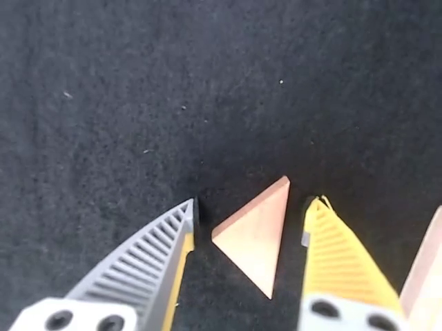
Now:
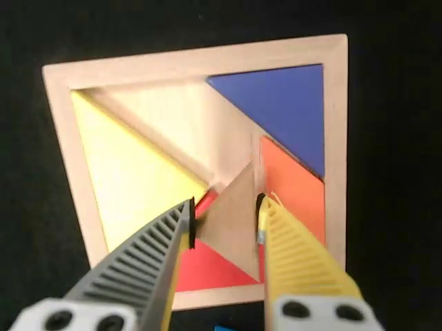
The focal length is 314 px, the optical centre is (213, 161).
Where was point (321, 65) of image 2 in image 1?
out of view
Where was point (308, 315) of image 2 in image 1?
on the gripper
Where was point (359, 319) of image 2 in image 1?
on the gripper
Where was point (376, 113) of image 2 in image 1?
out of view
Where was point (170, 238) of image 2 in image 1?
on the gripper
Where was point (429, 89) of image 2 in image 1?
out of view
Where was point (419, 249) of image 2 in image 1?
out of view
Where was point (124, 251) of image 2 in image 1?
on the gripper
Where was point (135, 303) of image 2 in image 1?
on the gripper
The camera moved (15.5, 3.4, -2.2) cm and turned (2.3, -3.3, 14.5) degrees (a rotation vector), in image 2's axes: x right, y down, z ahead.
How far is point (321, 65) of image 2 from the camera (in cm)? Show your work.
Match in image 1: out of view, so can't triangulate
Depth ≈ 12.5 cm
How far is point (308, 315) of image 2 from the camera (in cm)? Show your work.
Match in image 1: it moves with the camera, so can't triangulate
Depth ≈ 7.3 cm
